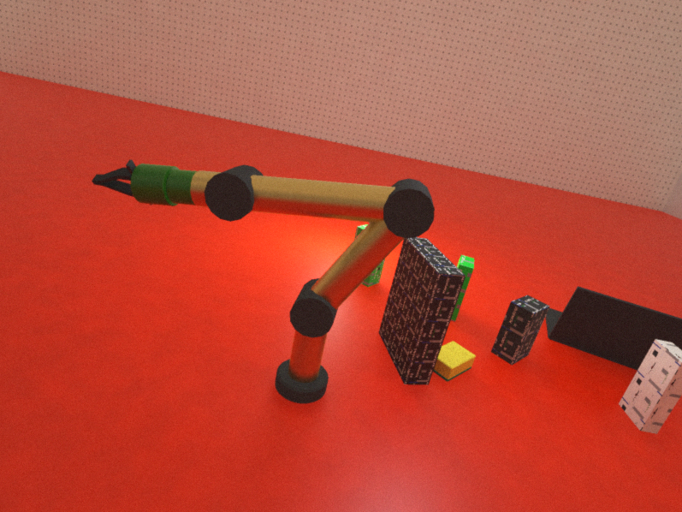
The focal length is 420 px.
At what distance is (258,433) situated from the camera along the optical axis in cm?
71.8

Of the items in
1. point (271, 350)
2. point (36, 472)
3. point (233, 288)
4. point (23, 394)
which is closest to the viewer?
point (36, 472)

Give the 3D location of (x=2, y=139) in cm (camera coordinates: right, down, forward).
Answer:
(-169.0, -58.2, 207.6)

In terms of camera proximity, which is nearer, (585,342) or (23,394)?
(23,394)

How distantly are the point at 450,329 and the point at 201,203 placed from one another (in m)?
0.789

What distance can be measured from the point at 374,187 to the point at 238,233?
97.0 cm

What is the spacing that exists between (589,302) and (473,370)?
391 millimetres

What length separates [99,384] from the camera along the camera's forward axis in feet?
2.456

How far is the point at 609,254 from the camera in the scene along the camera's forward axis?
2.323 metres

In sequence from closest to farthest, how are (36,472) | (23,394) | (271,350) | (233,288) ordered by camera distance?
(36,472), (23,394), (271,350), (233,288)

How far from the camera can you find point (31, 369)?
75.1cm

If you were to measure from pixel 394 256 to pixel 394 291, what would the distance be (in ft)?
2.075

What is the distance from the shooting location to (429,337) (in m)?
0.876

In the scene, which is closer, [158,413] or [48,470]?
[48,470]

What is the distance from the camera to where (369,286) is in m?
1.339

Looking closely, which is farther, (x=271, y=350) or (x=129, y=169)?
(x=271, y=350)

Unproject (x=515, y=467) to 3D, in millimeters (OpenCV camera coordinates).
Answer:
(318, 387, 760)

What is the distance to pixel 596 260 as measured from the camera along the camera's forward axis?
2.157 meters

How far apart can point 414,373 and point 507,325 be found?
322mm

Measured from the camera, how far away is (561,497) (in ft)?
2.355

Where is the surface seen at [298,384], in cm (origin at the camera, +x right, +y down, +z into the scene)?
(-8.2, 24.7, 79.9)

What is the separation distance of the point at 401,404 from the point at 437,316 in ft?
0.643

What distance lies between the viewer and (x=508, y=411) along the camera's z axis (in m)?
0.903
